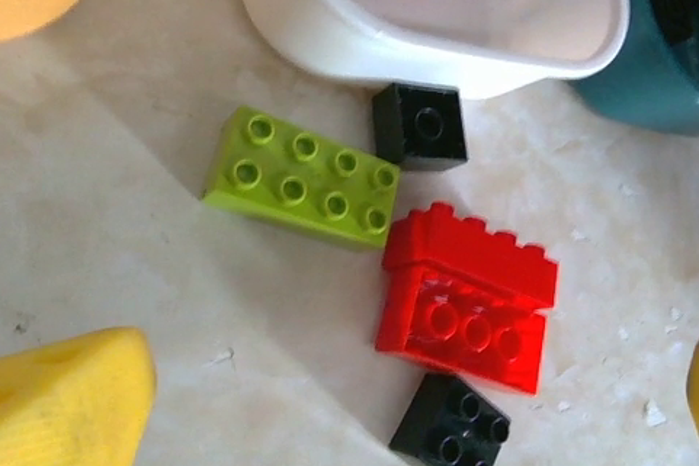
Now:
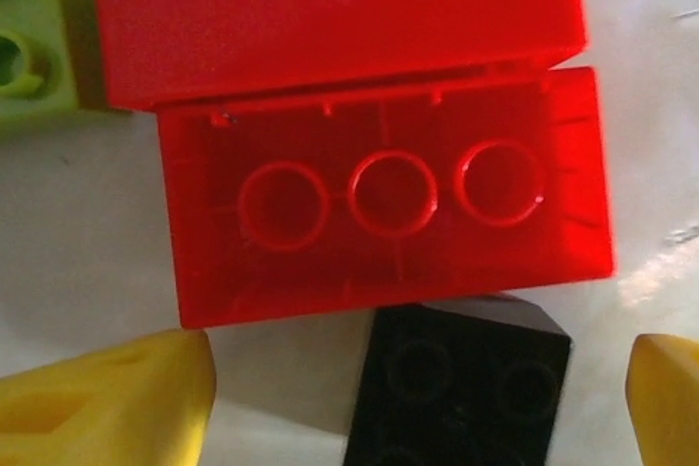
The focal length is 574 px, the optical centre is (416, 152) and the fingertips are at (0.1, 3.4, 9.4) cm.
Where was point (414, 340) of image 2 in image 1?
[469, 393]
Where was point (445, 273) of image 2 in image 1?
[484, 371]
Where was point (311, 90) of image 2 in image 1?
[467, 281]
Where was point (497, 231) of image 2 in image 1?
[502, 363]
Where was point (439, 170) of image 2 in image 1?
[493, 330]
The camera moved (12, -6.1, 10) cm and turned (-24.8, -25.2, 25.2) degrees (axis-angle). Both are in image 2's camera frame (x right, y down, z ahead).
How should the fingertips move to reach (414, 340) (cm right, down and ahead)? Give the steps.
Same point in image 1: (469, 393)
Lens distortion: small
With the camera's turn undone = (469, 393) rotated by (24.8, 25.2, -25.2) degrees = (792, 44)
Shift in x = 792 - 414 = 378 px
Pixels from centre = 792 - 416 = 376 px
Depth = (focal length · move right - pixels from centre · move ahead) / shift = (574 · 12 - 376 · 10) / 378 = (6888 - 3760) / 378 = 3128 / 378 = 8.3 cm
Right of the camera = (x - centre x) · depth / focal length = (414 - 416) · 8.3 / 574 = 0.0 cm
Down from the camera = (y - centre y) · depth / focal length = (340 - 152) · 8.3 / 574 = 2.7 cm
From the fingertips = (right, down, depth) - fingertips = (0.0, 2.7, 8.3) - (0.1, 3.4, 9.4) = (-0.1, -0.7, -1.1) cm
If I closed now, would that point be between the fingertips? maybe
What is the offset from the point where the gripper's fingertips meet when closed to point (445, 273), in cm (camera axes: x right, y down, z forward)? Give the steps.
Same point in image 1: (484, 371)
Lens distortion: small
With the camera's turn undone = (484, 371) rotated by (24.8, 25.2, -25.2) degrees = (804, 15)
Shift in x = 804 - 445 = 359 px
Pixels from centre = 804 - 416 = 388 px
Depth = (focal length · move right - pixels from centre · move ahead) / shift = (574 · 12 - 388 · 10) / 359 = (6888 - 3880) / 359 = 3008 / 359 = 8.4 cm
Right of the camera = (x - centre x) · depth / focal length = (445 - 416) · 8.4 / 574 = 0.4 cm
Down from the camera = (y - centre y) · depth / focal length = (273 - 152) · 8.4 / 574 = 1.8 cm
From the fingertips = (right, down, depth) - fingertips = (0.4, 1.8, 8.4) - (0.1, 3.4, 9.4) = (0.3, -1.6, -1.0) cm
If I closed now, would that point be between the fingertips? no
